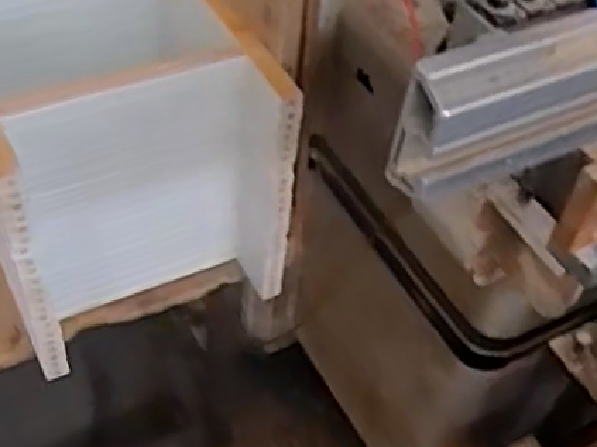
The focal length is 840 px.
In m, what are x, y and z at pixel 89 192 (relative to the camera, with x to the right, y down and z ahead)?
(-0.213, -0.032, 0.858)

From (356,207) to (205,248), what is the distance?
34.7cm

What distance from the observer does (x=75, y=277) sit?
3.175 feet

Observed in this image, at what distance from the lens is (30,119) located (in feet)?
2.528

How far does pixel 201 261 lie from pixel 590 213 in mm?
561

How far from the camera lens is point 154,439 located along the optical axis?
1547 millimetres

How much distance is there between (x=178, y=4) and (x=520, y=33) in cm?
65.7

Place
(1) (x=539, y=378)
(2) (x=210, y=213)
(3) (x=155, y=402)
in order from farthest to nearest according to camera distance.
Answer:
(3) (x=155, y=402)
(2) (x=210, y=213)
(1) (x=539, y=378)

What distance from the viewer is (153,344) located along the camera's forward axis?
173.4 centimetres

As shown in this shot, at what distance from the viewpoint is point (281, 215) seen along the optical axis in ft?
3.045

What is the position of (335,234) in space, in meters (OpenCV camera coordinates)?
(0.060, 0.019, 1.371)

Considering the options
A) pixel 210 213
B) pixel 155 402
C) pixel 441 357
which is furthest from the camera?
pixel 155 402

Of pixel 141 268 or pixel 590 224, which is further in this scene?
pixel 141 268

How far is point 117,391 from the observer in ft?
5.713

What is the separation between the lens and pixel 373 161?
1.236m

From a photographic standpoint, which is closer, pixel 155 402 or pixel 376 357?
pixel 376 357

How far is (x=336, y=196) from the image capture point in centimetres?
136.7

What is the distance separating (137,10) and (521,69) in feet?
2.265

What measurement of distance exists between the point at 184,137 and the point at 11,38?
0.287m

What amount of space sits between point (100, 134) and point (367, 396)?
707 millimetres

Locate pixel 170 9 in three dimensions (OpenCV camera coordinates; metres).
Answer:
(-0.157, -0.261, 1.030)

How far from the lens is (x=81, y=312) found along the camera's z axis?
1008 millimetres
